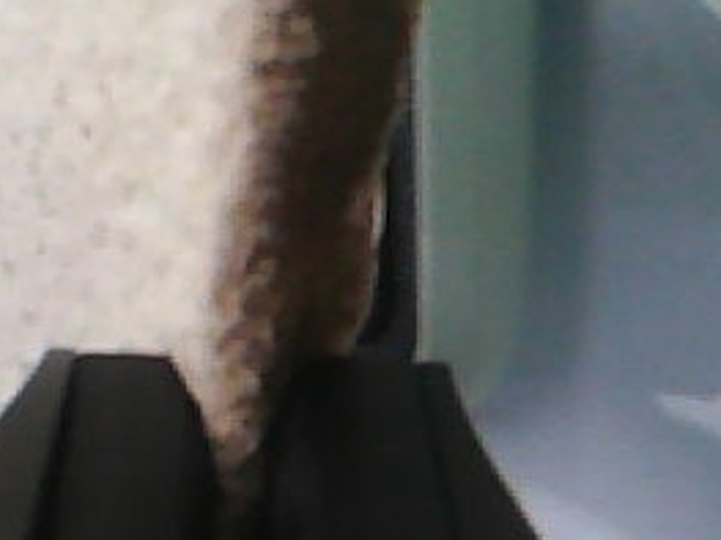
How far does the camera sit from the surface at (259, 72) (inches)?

~3.9 inches

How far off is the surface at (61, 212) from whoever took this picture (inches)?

~5.1 inches

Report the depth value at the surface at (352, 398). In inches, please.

~4.2 inches

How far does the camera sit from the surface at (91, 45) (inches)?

~4.7 inches

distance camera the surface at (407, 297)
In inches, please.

~11.3 inches

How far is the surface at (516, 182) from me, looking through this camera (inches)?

~11.4 inches

